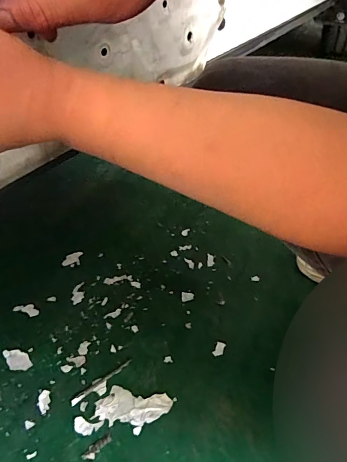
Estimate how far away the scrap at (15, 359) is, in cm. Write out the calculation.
Endpoints: (5, 361), (31, 361)
Physical size ≈ 4.1 cm
Size in pixels = 31 - 5 = 26 px
Focal length ≈ 370 px
Distance = focal length · physical size / size in pixels = 370 · 4.1 / 26 = 58.3 cm
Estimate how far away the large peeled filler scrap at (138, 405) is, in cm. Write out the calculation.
Endpoints: (96, 401), (168, 413)
Physical size ≈ 10.3 cm
Size in pixels = √((168 - 96)² + (413 - 401)²) = 73 px
Distance = focal length · physical size / size in pixels = 370 · 10.3 / 73 = 52.2 cm
